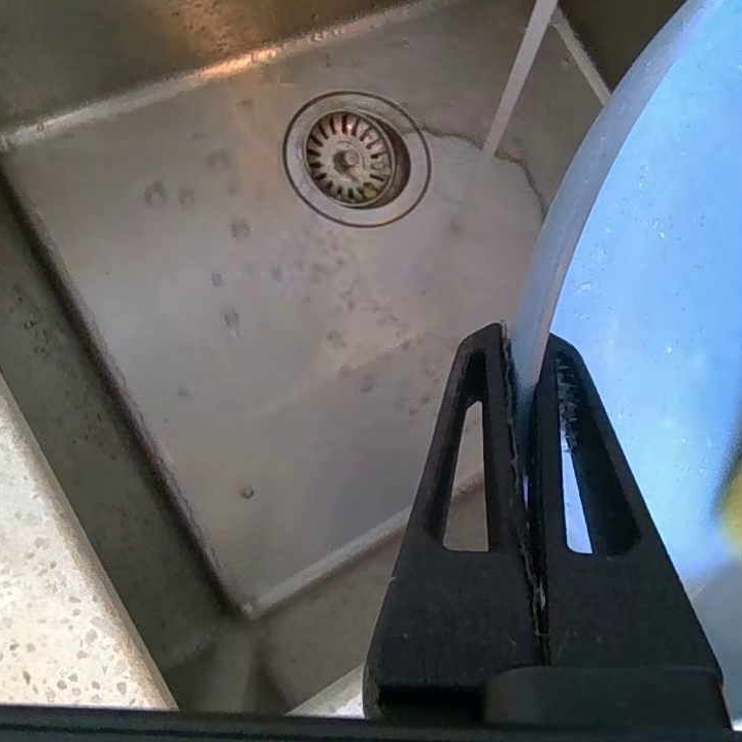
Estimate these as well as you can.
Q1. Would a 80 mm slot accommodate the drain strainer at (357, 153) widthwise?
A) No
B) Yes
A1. A) No

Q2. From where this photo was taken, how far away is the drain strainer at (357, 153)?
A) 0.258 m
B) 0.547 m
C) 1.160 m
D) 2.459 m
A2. B) 0.547 m

